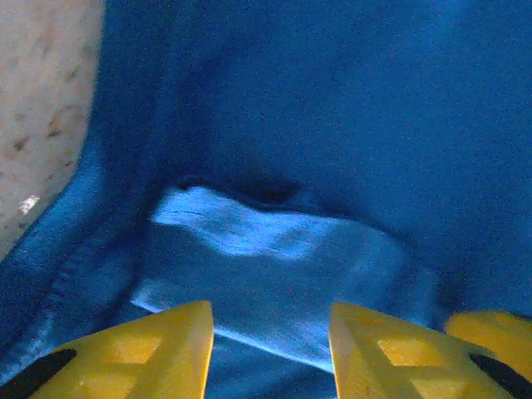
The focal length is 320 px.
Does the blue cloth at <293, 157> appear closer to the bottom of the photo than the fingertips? No
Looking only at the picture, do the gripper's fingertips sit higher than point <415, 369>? Yes
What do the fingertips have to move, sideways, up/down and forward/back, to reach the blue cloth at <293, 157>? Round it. Right by 1 cm, up by 3 cm and forward by 4 cm
